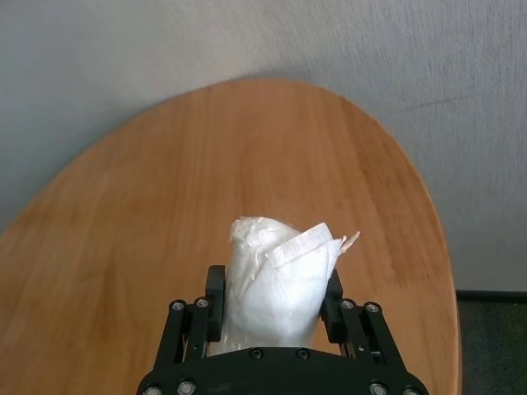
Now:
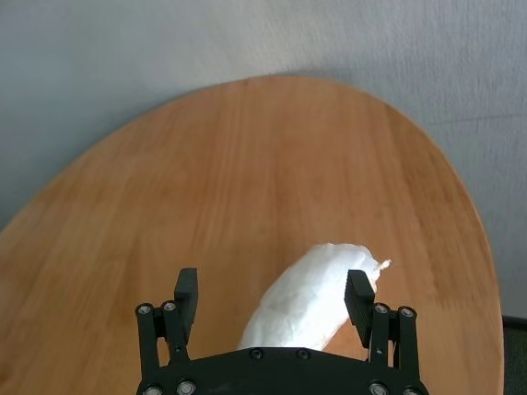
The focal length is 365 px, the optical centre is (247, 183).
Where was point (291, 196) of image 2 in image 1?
[256, 196]
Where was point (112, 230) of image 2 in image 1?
[88, 248]
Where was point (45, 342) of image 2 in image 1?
[28, 367]
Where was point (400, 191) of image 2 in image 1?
[357, 180]
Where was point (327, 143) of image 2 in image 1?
[288, 141]
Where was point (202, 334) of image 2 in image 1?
hidden
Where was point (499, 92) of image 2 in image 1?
[451, 75]
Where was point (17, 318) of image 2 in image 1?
[0, 346]
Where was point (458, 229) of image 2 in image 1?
[412, 212]
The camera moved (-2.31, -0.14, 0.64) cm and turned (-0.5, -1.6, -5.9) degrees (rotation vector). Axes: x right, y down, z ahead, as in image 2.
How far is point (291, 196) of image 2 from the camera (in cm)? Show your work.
In image 1: (256, 196)
Lens distortion: small
With the camera's turn undone = (256, 196) rotated by (0.5, 1.6, 5.9) degrees = (265, 194)
Disparity in x = 265 - 291 = -26 px
Pixels from centre = 265 - 247 = 18 px
Depth = (focal length × move right - pixels from centre × move ahead) / disparity = (365 × (-2.31) - 18 × 0.64) / (-26) = (-843.15 - 11.52) / (-26) = -854.67 / (-26) = 32.9 cm
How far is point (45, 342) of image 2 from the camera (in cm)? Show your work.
In image 1: (28, 367)
Lens distortion: small
With the camera's turn undone = (28, 367) rotated by (0.5, 1.6, 5.9) degrees = (25, 338)
Disparity in x = 25 - 45 = -20 px
Pixels from centre = 25 - 247 = -222 px
Depth = (focal length × move right - pixels from centre × move ahead) / disparity = (365 × (-2.31) - (-222) × 0.64) / (-20) = (-843.15 - (-142.08)) / (-20) = -701.07 / (-20) = 35.1 cm
